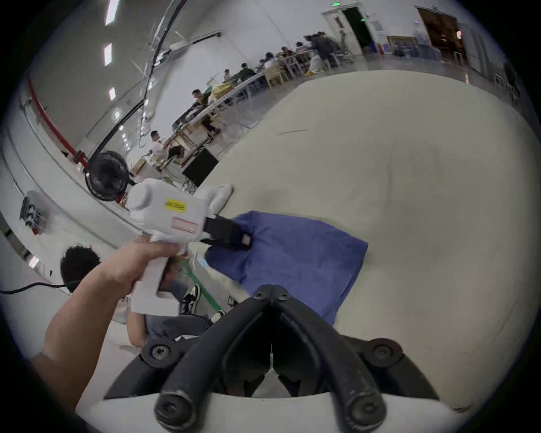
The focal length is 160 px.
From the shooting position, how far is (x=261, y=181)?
0.490 m

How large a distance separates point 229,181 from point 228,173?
69 mm

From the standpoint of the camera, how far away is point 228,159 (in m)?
0.742

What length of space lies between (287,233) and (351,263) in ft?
0.435

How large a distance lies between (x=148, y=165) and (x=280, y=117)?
4033 millimetres

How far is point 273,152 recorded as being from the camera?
55.3cm

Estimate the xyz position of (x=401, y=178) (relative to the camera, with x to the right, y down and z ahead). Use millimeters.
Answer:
(272, -79, 254)

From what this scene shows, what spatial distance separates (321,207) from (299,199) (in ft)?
0.201

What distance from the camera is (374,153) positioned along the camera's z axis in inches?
12.61

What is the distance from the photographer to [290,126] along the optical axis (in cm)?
61.2

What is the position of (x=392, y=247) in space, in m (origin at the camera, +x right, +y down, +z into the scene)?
(0.200, 0.051, 0.210)

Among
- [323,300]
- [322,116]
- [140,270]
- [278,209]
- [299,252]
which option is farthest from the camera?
[322,116]

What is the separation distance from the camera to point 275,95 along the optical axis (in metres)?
3.328

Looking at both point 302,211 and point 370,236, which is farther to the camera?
point 302,211

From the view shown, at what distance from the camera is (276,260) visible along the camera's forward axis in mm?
300

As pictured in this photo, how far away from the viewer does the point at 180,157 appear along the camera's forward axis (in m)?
3.390

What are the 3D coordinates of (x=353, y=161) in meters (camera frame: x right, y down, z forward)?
(0.202, -0.134, 0.343)

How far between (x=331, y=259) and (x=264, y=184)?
0.307 m

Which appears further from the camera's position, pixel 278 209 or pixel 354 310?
pixel 278 209

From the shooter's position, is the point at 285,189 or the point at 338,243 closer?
the point at 338,243

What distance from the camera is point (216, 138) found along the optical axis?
3626mm

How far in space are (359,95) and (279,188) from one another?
0.592m

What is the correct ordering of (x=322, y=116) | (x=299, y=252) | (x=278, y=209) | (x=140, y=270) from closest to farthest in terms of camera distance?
(x=140, y=270)
(x=299, y=252)
(x=278, y=209)
(x=322, y=116)
